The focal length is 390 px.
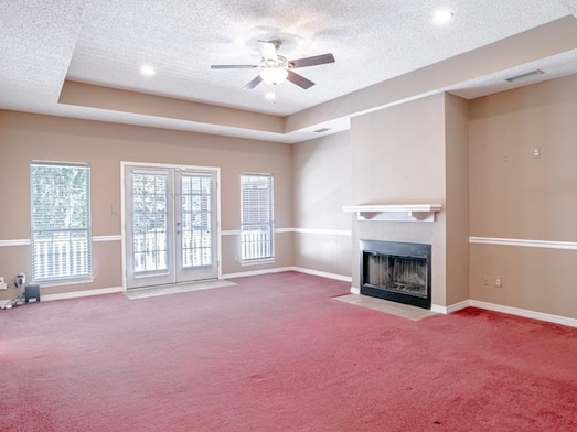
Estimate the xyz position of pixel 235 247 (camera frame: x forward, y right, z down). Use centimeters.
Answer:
(760, -104, 61)

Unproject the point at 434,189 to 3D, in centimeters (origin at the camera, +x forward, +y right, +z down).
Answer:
(508, 185, -34)

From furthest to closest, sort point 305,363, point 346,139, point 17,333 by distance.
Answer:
point 346,139, point 17,333, point 305,363

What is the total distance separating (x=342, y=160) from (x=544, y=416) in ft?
17.1

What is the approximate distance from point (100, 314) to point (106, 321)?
36 centimetres

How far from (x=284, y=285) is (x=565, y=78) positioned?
15.5 feet

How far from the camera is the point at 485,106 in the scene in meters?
5.17

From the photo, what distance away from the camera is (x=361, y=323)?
4.55 meters

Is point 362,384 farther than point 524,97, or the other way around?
point 524,97

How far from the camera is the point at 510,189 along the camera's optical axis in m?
4.95

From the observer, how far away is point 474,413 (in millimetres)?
2589

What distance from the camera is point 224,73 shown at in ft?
16.5

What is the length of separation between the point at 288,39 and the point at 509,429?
376 cm

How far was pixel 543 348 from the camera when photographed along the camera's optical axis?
12.3 feet

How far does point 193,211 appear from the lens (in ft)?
23.2

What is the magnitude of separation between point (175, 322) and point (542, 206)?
450cm

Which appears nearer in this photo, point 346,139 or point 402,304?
point 402,304

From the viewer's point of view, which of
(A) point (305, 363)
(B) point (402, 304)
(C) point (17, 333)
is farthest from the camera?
(B) point (402, 304)

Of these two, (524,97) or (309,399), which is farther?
(524,97)

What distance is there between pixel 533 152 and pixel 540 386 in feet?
9.39

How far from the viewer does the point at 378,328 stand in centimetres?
435

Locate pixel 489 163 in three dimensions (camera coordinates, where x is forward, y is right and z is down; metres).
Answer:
(5.14, 2.56, -0.67)

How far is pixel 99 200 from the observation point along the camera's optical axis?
6.13m
